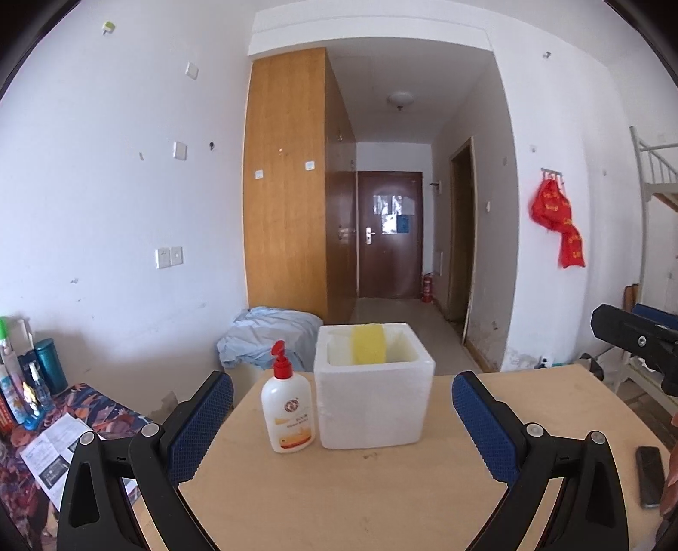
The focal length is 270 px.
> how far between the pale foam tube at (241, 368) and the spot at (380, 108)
not visible
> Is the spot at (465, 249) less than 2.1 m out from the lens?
no
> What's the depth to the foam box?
~0.35 m
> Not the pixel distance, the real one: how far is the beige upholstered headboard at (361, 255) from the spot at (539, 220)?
no beige upholstered headboard visible
